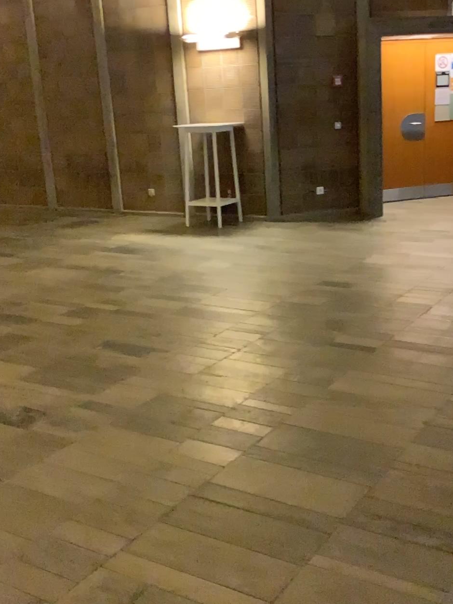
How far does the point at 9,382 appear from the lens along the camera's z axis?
4321mm

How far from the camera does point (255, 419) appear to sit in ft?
11.9

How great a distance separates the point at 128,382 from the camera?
4186 millimetres

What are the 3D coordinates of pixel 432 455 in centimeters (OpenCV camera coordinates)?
(86, 64, 318)

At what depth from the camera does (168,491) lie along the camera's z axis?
3024 millimetres

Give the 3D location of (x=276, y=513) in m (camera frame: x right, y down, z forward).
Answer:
(0.19, 0.77, 2.83)

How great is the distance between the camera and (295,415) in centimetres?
365

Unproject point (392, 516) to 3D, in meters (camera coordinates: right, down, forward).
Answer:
(0.60, 0.77, 2.75)

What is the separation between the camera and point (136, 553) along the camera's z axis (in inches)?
104

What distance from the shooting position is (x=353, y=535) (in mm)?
2657

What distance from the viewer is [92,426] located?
367cm

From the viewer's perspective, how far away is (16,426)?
3731 millimetres

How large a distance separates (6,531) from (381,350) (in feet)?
7.85
